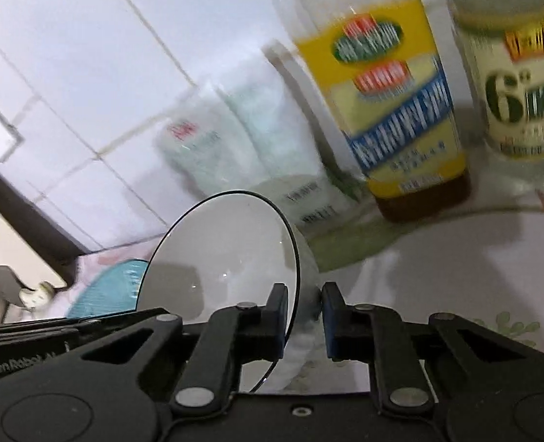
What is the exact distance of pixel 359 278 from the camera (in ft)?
0.805

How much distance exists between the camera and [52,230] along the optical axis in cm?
46.1

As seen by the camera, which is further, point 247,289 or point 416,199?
point 416,199

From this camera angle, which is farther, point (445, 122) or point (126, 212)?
point (126, 212)

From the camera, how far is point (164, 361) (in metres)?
0.075

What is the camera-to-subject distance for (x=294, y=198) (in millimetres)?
263

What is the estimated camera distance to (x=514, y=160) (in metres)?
0.197

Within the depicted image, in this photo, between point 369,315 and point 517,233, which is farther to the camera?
point 517,233

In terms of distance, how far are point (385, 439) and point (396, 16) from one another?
0.169 metres

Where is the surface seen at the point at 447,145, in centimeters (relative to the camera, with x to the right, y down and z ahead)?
(10.4, -4.5, 19.6)

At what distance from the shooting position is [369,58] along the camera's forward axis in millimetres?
164

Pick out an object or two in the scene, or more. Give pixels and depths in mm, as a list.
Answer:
- bottles (380, 78): 171 mm

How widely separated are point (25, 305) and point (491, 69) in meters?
0.715

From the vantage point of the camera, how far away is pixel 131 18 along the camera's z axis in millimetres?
222

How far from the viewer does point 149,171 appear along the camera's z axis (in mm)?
341

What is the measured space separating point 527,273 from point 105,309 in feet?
1.199

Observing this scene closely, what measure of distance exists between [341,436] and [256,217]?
13.2 centimetres

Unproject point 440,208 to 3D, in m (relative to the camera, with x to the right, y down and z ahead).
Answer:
(0.117, -0.008, 0.234)
